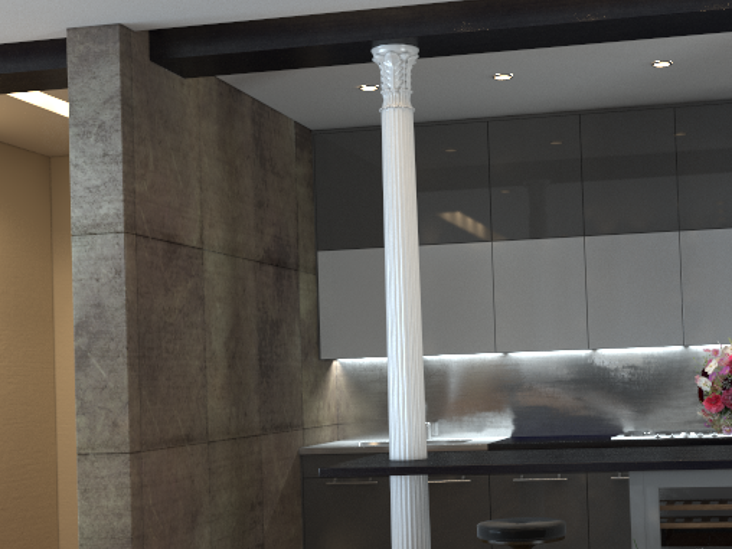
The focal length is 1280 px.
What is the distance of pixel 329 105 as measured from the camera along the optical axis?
7.90 metres

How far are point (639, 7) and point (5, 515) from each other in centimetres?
540

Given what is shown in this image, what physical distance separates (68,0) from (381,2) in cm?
135

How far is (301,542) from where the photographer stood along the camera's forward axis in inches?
315

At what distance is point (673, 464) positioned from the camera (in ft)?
17.1

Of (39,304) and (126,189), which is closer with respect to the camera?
(126,189)

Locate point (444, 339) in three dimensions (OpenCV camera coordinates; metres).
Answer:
(0.51, 0.42, 8.27)

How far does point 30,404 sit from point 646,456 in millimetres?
4919

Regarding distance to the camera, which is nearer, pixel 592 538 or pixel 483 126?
pixel 592 538

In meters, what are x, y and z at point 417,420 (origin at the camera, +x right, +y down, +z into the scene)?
(0.24, 0.68, 5.98)

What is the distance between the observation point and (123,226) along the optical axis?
5.99 metres

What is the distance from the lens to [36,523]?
8960mm

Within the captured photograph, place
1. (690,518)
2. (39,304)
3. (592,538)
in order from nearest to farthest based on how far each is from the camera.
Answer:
(690,518) < (592,538) < (39,304)

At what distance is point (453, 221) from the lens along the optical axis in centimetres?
831

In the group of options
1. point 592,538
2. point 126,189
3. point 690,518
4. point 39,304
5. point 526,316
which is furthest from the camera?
point 39,304

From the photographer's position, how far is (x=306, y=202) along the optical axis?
27.7 feet

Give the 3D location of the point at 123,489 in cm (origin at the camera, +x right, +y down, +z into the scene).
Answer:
(-110, 98, 590)

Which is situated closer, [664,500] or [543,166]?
[664,500]

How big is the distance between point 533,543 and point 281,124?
375cm

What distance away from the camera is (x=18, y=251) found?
29.4 ft

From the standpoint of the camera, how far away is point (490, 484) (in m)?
7.70

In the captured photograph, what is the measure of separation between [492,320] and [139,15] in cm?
325

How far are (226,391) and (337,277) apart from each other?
5.65 ft
